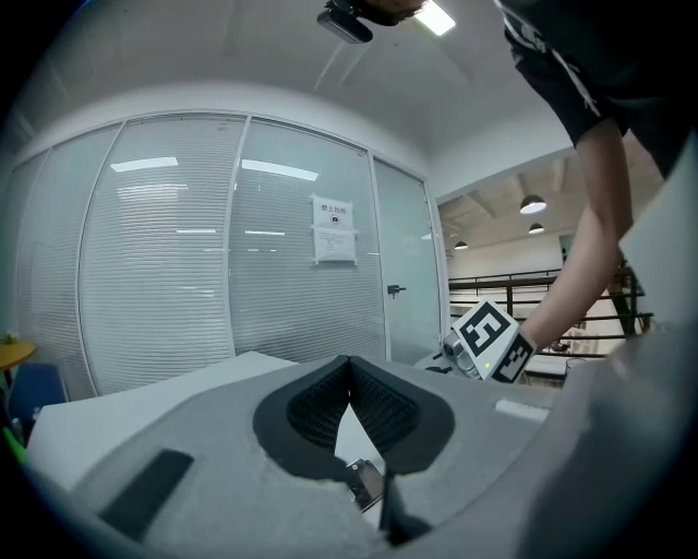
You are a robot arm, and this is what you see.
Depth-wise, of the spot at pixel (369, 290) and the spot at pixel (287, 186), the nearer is the spot at pixel (287, 186).
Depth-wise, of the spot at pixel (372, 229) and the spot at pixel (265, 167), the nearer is the spot at pixel (265, 167).
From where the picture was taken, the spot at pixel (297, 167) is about 1.044 meters away.
